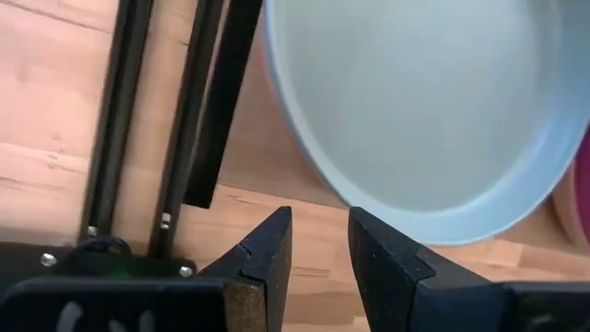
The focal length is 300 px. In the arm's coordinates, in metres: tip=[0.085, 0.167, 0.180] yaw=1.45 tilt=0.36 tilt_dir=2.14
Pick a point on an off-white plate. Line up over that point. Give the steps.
Off-white plate: at (433, 88)
Where the gripper would land: (290, 194)
Error right in the picture ≈ 0.082 m
Error up in the picture ≈ 0.057 m
Picture right, in the arm's axes = (cos(yaw), sin(yaw)) = (cos(1.45), sin(1.45)) = (0.121, 0.993)
Picture up, in the arm's axes = (-sin(yaw), cos(yaw)) = (-0.993, 0.121)
Move = error right × picture right + error up × picture up = 0.082 × (0.121, 0.993) + 0.057 × (-0.993, 0.121) = (-0.047, 0.088) m
Goal = tip + move = (0.085, 0.167) + (-0.047, 0.088) = (0.038, 0.255) m
Distance to move = √((-0.047)² + 0.088²) = 0.100 m
Lined up already (within 0.02 m)? 0.100 ≥ 0.02, so no
